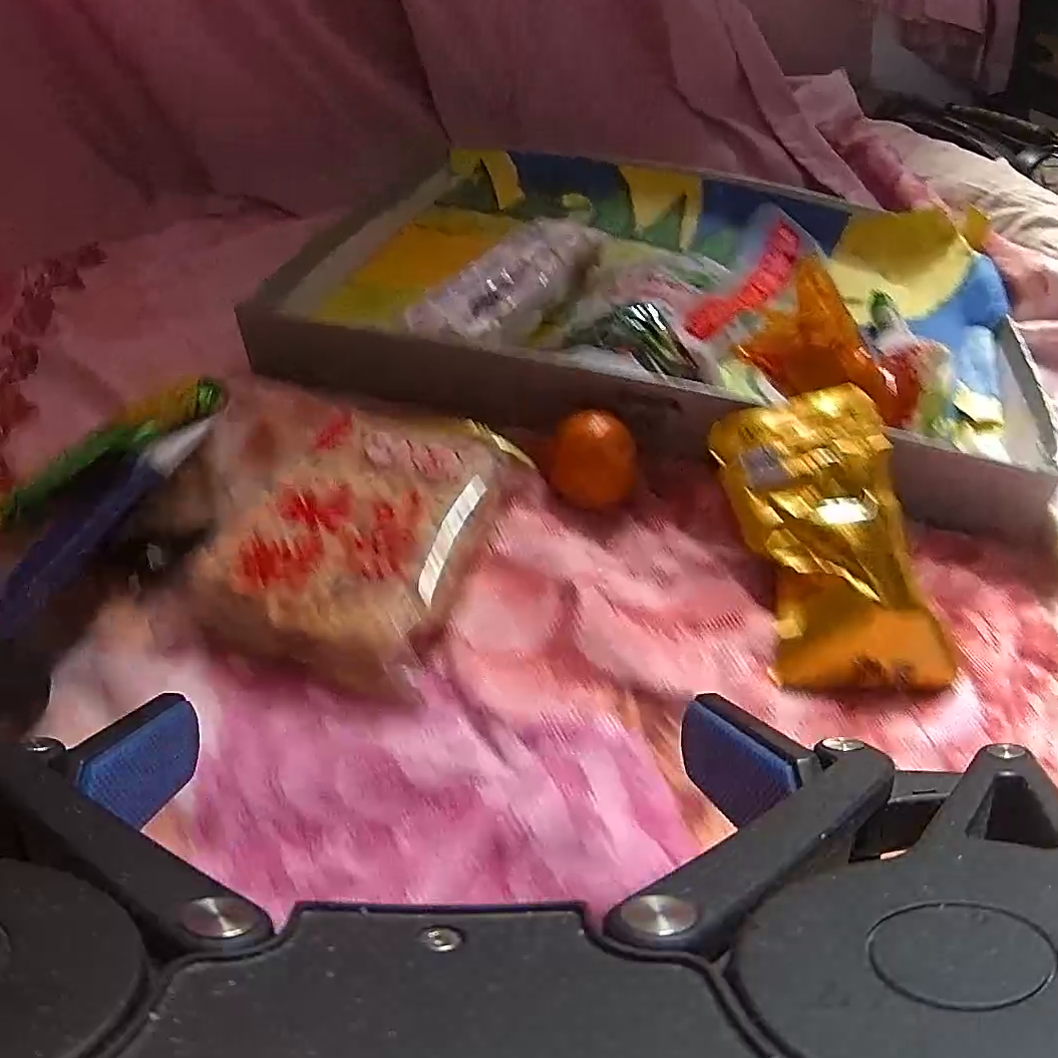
Working rightmost-first in the camera view, which should be grasped before the other, the small round orange fruit @ <595, 450> or the gold packet @ <807, 482>?
Answer: the gold packet
If a grasp were aimed at the exact centre of this view, on which side of the gripper would the gold packet @ <807, 482> be, left or right?
Answer: right
